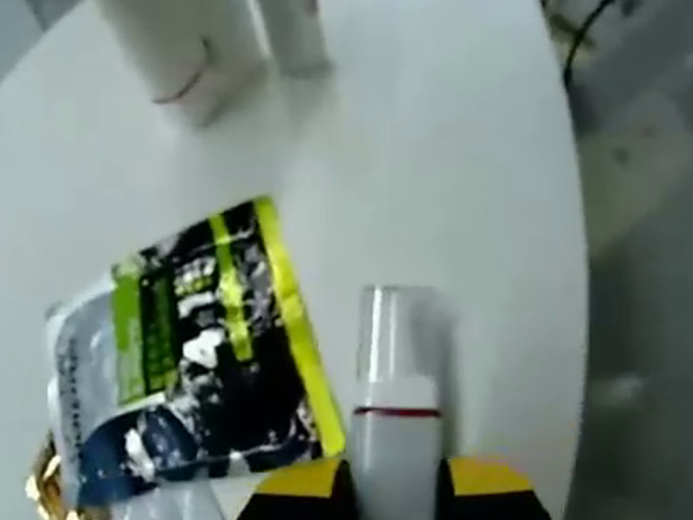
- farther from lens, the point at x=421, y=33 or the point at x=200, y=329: The point at x=421, y=33.
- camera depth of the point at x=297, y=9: 15.9 centimetres.
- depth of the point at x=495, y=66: 20.1 centimetres.
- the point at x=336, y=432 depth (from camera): 12.0 centimetres.
